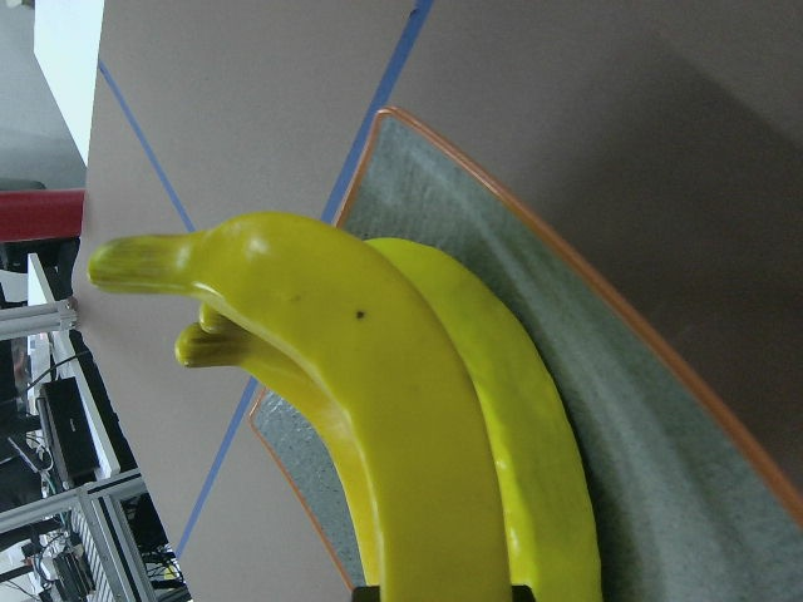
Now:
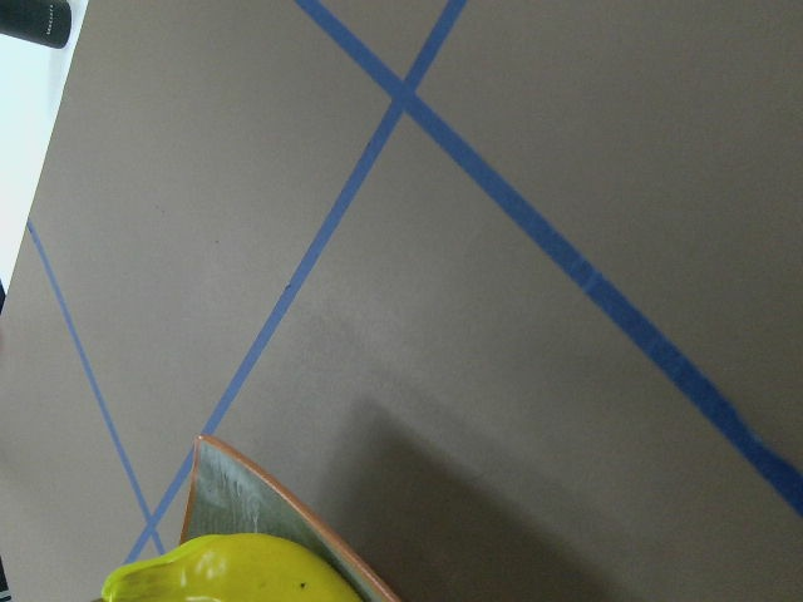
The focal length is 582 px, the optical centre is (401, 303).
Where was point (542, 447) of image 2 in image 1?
out of view
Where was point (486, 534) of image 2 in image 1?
[709, 258]
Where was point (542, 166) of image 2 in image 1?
out of view
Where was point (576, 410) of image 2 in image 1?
out of view
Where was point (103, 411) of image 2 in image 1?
hidden
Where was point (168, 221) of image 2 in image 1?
out of view
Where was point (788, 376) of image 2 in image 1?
out of view
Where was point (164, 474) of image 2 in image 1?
hidden
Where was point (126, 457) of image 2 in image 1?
hidden
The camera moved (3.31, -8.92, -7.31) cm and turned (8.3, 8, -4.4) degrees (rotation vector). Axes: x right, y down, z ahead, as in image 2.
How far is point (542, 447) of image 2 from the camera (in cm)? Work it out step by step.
In image 1: out of view, so can't triangulate
Estimated depth: about 25.5 cm
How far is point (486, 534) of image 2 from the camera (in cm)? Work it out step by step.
In image 1: (709, 258)
Lens distortion: small
Corrected for the turn = (709, 258) rotated by (-8.3, -8, 4.4) degrees = (611, 362)
Shift in y = 362 - 534 = -172 px
Pixels from centre = 362 - 303 = 59 px
Depth = (focal length * move down - pixels from centre * move ahead) / shift = (582 * (-8.92) - 59 * (-7.31)) / (-172) = (-5191.44 - (-431.29)) / (-172) = -4760.15 / (-172) = 27.7 cm
